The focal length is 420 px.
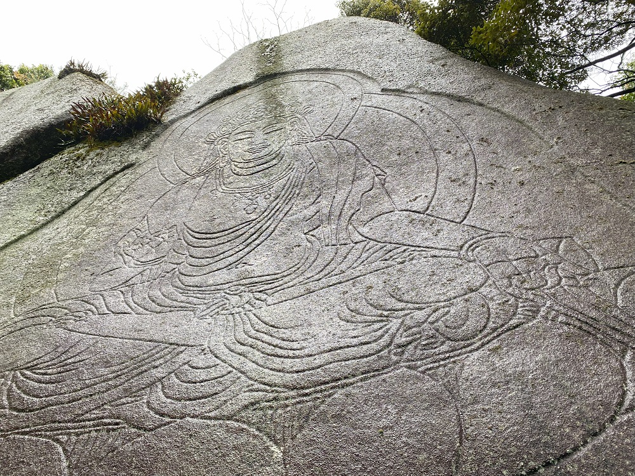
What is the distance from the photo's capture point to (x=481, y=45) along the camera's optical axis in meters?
4.65

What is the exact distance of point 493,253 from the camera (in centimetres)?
257

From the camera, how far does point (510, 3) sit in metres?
4.04

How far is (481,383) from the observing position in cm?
194

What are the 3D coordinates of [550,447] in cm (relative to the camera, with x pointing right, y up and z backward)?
(91, -82, -165)

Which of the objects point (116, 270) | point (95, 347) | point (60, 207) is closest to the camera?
point (95, 347)

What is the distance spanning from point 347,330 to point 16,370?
81.0 inches

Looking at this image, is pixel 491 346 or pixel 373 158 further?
pixel 373 158

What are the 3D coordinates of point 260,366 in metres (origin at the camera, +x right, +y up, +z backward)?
(-0.31, -0.70, -2.29)

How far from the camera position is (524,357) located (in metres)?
1.99

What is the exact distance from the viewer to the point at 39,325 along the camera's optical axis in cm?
292

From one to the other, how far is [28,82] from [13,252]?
30.2 feet

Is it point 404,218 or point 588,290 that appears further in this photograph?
point 404,218

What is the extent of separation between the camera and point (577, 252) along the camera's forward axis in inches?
95.8

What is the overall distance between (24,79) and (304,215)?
1094 centimetres

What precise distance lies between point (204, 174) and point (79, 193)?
54.4 inches

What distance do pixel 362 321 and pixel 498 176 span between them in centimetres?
158

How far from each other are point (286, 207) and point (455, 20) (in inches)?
133

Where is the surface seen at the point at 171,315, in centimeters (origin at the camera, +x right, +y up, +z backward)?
(-96, -51, -279)

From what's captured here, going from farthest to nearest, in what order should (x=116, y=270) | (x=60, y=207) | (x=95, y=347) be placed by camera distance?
(x=60, y=207) → (x=116, y=270) → (x=95, y=347)

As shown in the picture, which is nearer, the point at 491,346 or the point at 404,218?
the point at 491,346

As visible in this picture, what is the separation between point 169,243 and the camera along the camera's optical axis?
11.5ft

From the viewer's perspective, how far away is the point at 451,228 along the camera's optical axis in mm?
2828
